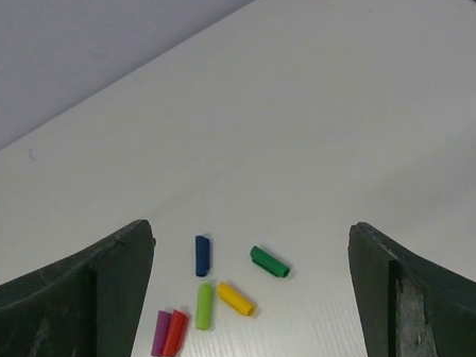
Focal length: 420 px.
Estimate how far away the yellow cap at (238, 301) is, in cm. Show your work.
True size ≈ 4.2 cm
Endpoints: (218, 286), (253, 313)
Size in the image = √((253 - 218)² + (313 - 286)²) = 44 px
Distance = focal length × true size / size in the image = 420 × 4.2 / 44 = 40.1 cm
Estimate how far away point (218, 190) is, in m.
0.459
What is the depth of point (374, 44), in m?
0.480
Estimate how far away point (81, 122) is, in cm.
63.3
